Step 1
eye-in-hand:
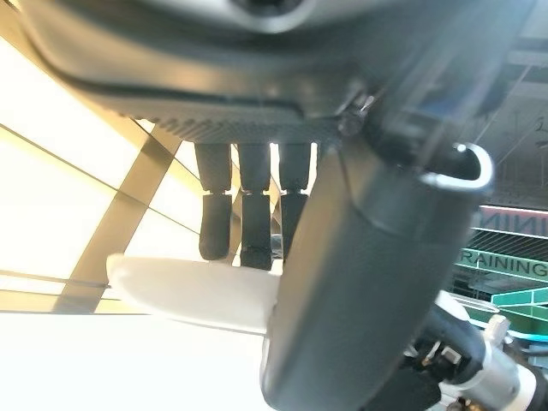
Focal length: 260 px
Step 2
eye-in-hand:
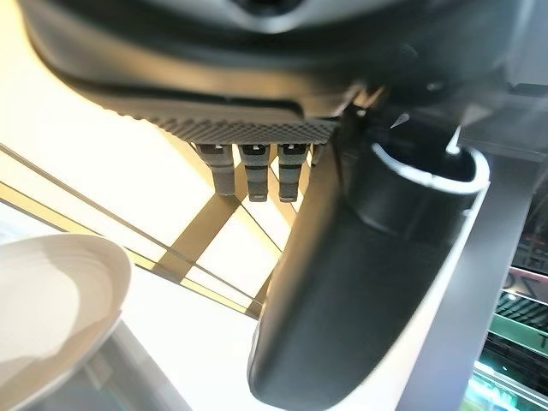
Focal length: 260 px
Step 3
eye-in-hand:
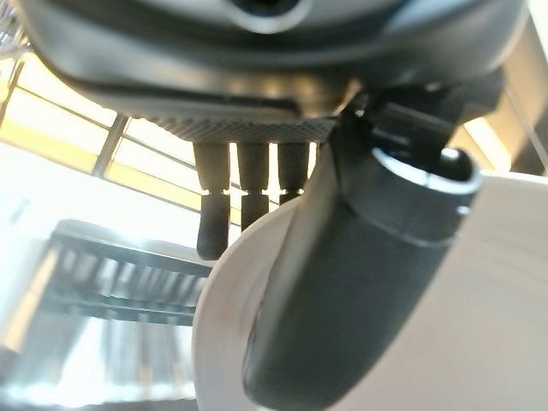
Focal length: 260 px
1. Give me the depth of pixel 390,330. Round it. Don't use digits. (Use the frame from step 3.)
six centimetres
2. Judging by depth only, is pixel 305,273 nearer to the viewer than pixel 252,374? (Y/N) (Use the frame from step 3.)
Y
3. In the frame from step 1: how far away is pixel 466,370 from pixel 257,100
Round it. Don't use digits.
twenty-six centimetres
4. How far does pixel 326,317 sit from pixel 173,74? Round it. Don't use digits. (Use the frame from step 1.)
six centimetres
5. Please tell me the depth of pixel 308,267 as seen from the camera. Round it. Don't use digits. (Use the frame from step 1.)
six centimetres
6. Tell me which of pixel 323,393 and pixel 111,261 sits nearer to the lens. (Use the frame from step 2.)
pixel 323,393
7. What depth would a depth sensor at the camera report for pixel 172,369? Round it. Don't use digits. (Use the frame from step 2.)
twenty-eight centimetres
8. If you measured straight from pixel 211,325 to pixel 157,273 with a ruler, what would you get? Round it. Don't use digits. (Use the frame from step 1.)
three centimetres
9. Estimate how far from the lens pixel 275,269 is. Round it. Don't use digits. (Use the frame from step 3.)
eight centimetres
